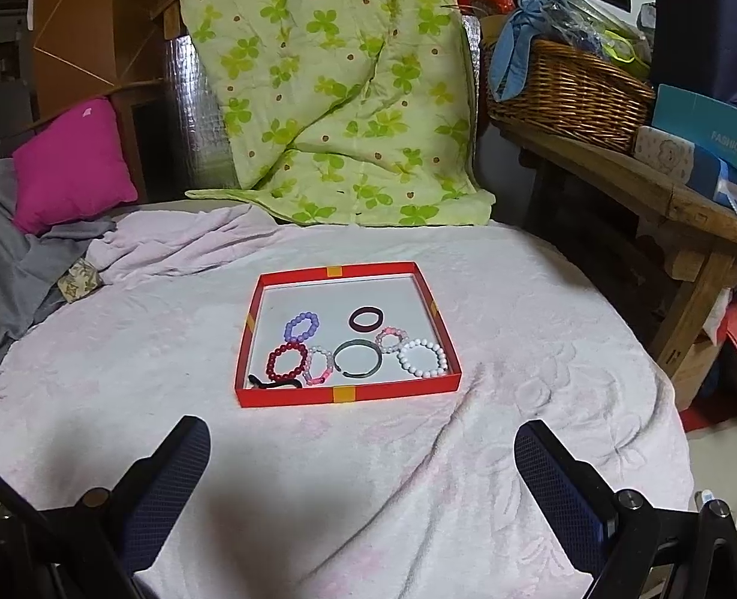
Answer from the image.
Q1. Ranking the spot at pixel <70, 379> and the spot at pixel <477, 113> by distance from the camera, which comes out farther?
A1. Probably the spot at pixel <477, 113>.

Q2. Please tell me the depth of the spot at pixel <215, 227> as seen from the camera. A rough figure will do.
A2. 751 mm or so.

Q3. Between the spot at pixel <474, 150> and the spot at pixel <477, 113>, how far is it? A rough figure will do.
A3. They're about 129 mm apart.

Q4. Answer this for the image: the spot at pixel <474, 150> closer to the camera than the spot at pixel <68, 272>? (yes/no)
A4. No.

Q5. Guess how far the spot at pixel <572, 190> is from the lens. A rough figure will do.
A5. Its depth is about 1069 mm.

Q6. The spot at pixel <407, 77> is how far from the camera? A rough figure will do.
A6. 943 mm.

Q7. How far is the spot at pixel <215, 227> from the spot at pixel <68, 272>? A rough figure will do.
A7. Somewhere around 390 mm.

